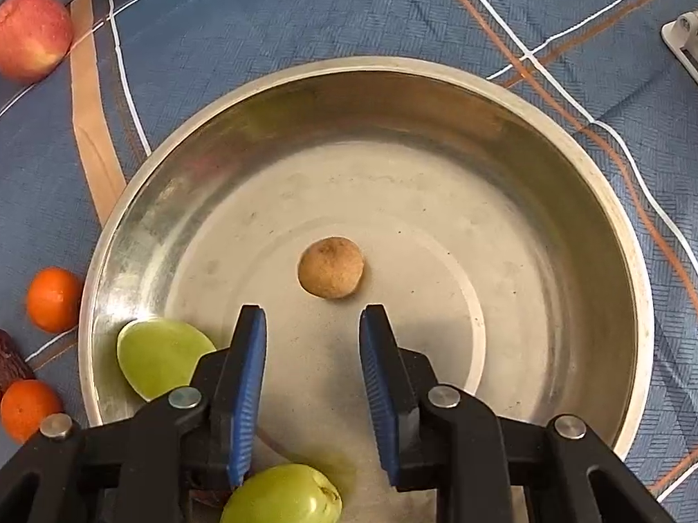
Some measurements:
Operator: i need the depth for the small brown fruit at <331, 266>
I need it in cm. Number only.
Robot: 16
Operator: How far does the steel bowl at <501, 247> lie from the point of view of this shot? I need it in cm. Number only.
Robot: 16
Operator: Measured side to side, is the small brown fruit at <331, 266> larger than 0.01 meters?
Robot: Yes
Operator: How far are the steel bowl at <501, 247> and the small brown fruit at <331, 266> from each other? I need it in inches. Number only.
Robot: 3
